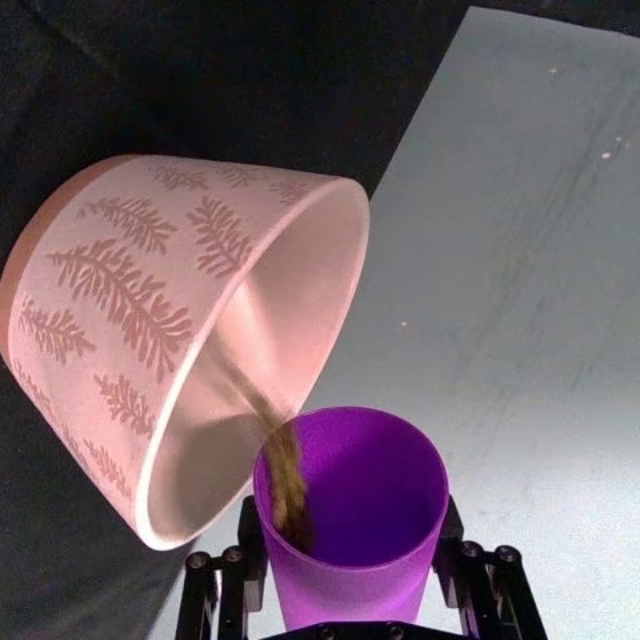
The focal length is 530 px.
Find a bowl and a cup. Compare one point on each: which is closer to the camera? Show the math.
Bowl: pixel (112, 294), depth ≈ 13.2 cm
Cup: pixel (352, 520), depth ≈ 16.9 cm
Comparison: 13.2 < 16.9
Answer: bowl
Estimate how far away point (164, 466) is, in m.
0.197
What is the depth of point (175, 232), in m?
0.133
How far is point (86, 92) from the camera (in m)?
0.155
